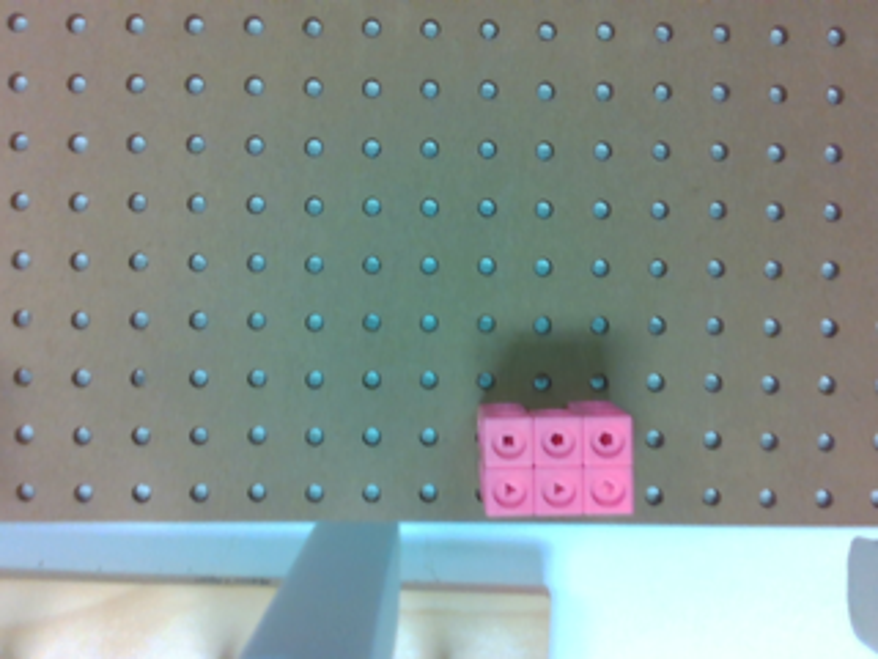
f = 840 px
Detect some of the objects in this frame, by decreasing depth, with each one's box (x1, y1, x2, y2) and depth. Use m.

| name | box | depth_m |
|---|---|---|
| brown pegboard | [0, 0, 878, 524] | 0.371 |
| light wooden board | [0, 579, 551, 659] | 0.366 |
| pink plastic block | [584, 467, 634, 516] | 0.340 |
| pink plastic block | [535, 467, 584, 516] | 0.338 |
| pink plastic block | [568, 401, 634, 467] | 0.338 |
| pink plastic block | [480, 467, 535, 516] | 0.338 |
| pink plastic block | [532, 409, 582, 467] | 0.337 |
| pink plastic block | [477, 404, 532, 467] | 0.336 |

